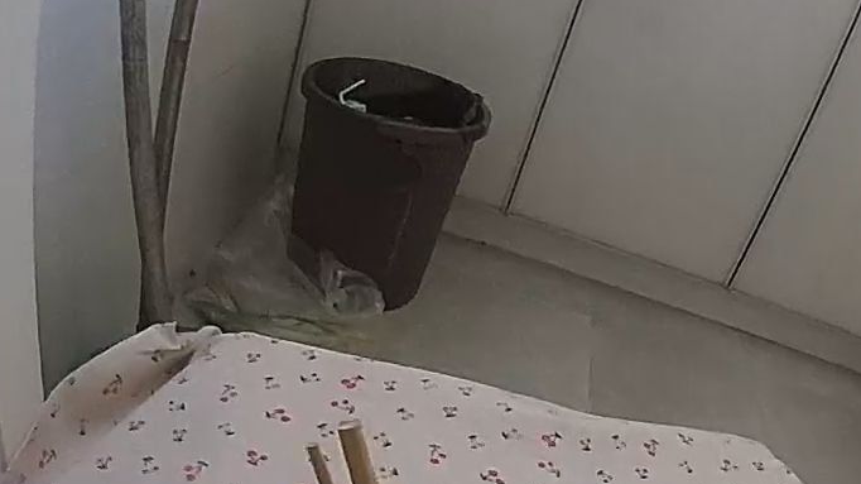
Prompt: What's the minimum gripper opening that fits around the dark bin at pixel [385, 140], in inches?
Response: 8.5 in

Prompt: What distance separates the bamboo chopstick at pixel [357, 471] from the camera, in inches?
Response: 10.0 in

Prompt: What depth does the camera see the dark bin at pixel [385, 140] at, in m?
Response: 0.927 m

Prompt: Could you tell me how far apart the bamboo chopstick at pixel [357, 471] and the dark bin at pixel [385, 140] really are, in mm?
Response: 736 mm

